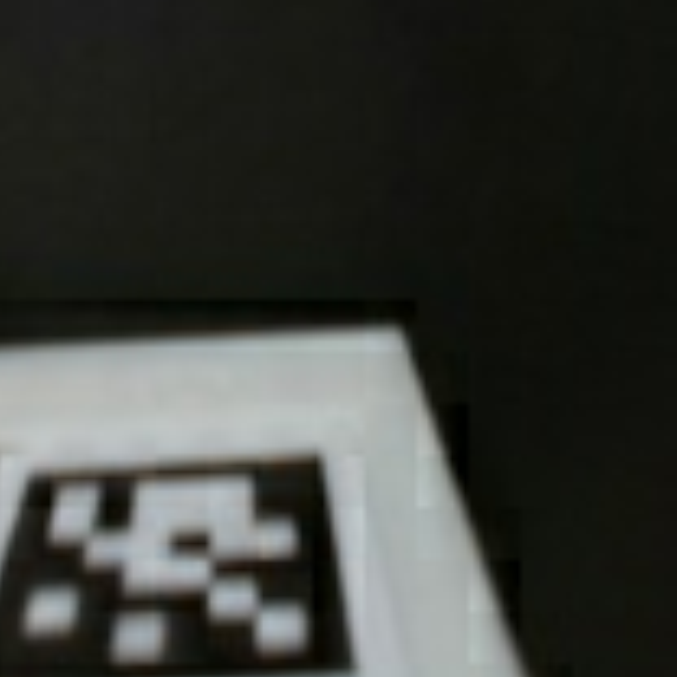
**Question:** how far between point column 511, row 179 and point column 445, row 16
Measure in meters. Digits only.
**Answer:** 0.01

**Question:** What depth does the camera see point column 511, row 179 at (meters)? Digits only.
**Answer:** 0.09

**Question:** Guess how far point column 289, row 22 is from the lens. Measure in meters. Digits only.
**Answer:** 0.09

**Question:** If I'm looking through this camera, how far away is point column 589, row 139 (meters)? Digits only.
**Answer:** 0.09

**Question:** What's the camera's distance to point column 244, row 192 (meters)? Digits only.
**Answer:** 0.09

**Question:** Find the depth of point column 576, row 458. Measure in meters. Digits only.
**Answer:** 0.10

